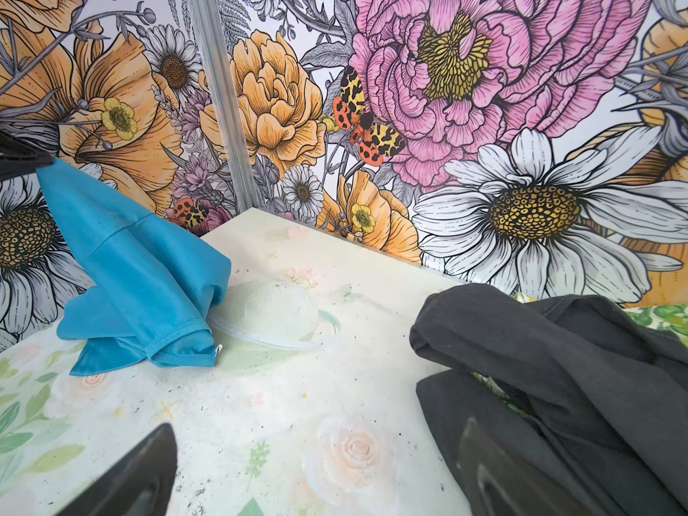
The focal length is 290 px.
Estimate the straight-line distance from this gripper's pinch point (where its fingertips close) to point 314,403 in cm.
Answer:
28.4

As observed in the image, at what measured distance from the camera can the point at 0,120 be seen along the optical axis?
38.7cm

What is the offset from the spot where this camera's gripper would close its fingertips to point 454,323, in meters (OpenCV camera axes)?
(0.115, 0.005, 0.197)

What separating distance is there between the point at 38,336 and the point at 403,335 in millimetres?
603

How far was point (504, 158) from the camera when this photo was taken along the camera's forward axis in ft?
1.405

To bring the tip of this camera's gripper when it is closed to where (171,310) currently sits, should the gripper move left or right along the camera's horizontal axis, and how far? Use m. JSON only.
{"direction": "left", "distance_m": 0.201}

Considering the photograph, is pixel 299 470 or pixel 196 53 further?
pixel 196 53

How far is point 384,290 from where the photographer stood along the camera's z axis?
506mm

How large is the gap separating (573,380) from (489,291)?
0.302 feet

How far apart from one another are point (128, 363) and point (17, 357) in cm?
20.1

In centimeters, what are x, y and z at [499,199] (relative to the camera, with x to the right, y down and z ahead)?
(22.8, -7.9, 45.5)

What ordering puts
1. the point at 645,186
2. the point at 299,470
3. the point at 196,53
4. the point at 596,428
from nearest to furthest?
the point at 596,428 → the point at 299,470 → the point at 645,186 → the point at 196,53

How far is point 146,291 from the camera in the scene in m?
0.324

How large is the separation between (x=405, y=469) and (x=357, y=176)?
45.6 cm

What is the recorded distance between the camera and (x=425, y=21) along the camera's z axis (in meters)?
0.408

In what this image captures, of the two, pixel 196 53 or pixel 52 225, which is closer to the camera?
pixel 52 225

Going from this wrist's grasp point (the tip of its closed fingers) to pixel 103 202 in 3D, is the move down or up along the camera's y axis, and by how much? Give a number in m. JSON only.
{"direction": "up", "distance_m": 0.117}

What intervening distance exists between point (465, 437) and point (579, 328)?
27.5 centimetres

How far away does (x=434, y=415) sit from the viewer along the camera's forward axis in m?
0.307

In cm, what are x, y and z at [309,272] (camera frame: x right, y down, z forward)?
(-6.9, 2.9, 54.6)

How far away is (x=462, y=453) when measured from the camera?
9.3 cm

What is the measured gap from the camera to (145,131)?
0.550 metres

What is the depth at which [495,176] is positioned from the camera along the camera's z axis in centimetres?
44.4

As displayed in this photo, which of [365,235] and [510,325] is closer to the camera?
[510,325]

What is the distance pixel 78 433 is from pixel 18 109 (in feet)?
1.475

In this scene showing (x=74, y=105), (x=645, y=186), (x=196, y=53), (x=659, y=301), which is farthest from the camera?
(x=196, y=53)

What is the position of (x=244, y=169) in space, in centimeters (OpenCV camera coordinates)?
(-26.1, -21.1, 73.6)
